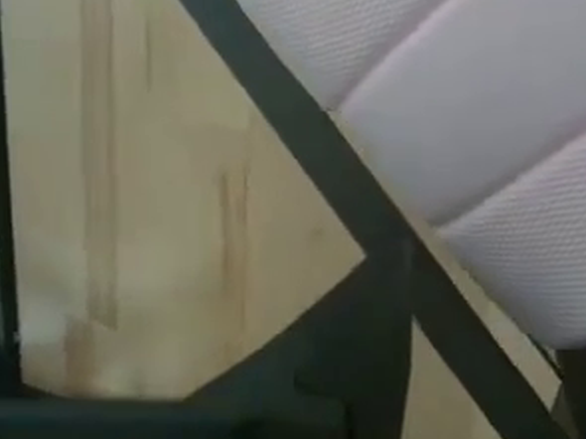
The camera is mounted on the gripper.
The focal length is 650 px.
more distant: point column 374, row 157 or point column 16, row 191:
Point column 16, row 191.
distance camera to point column 320, row 14:
3.0 inches.
point column 322, row 50 distance to camera:
3.0 inches.
camera depth of point column 195, row 132:
14.6 inches.
distance from point column 320, row 14 to point column 175, row 253:
13.2 inches.
